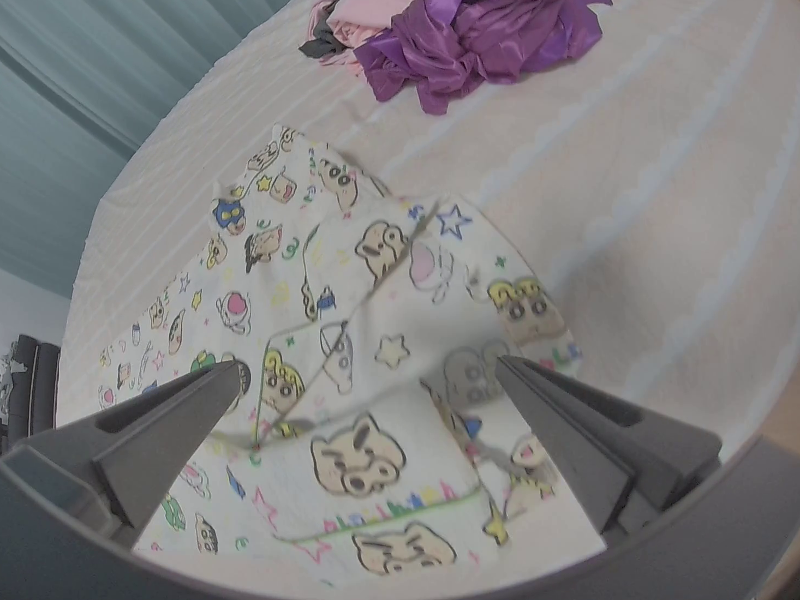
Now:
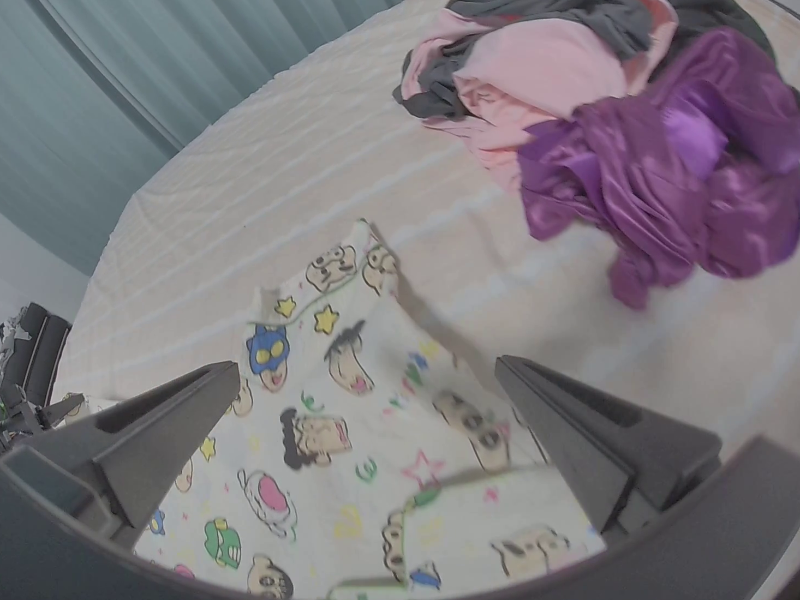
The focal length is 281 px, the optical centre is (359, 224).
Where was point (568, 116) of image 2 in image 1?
[390, 25]
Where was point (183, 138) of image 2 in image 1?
[138, 138]
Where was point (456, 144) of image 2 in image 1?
[340, 69]
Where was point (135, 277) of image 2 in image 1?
[119, 247]
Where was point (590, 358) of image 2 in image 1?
[411, 144]
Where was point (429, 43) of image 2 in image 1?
[316, 7]
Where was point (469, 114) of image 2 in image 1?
[344, 47]
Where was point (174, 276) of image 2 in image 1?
[154, 224]
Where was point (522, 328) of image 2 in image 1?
[371, 143]
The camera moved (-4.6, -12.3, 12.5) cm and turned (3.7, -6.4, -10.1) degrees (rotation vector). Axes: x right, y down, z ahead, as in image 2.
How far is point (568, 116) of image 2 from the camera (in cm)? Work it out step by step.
In image 1: (390, 25)
Lens distortion: too large to triangulate
Depth ≈ 17.1 cm
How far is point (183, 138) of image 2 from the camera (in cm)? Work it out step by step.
In image 1: (138, 138)
Lens distortion: too large to triangulate
Depth ≈ 127.0 cm
